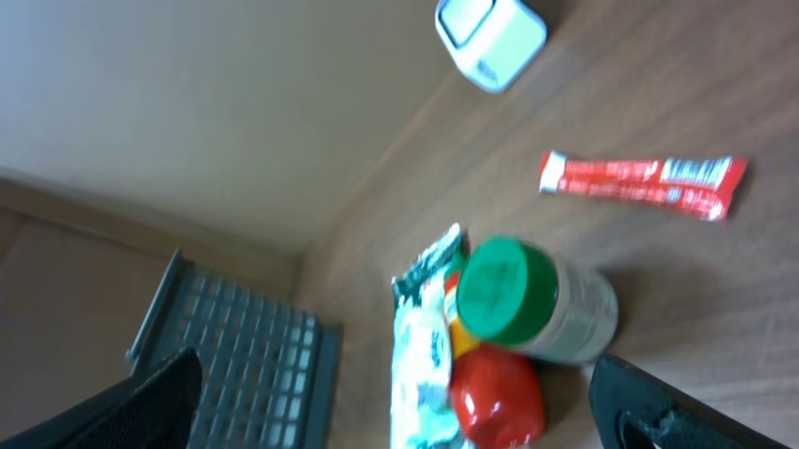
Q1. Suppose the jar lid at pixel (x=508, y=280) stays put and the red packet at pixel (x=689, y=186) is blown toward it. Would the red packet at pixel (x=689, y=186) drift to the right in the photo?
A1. no

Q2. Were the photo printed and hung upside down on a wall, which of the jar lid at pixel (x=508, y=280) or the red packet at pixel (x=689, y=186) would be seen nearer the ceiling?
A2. the jar lid

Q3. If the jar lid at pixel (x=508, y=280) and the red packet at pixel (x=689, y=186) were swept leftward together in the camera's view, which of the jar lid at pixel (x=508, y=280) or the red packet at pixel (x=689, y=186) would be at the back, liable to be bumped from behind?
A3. the red packet

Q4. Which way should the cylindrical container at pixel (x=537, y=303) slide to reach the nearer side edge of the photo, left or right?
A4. right

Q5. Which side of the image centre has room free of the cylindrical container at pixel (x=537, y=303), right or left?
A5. left

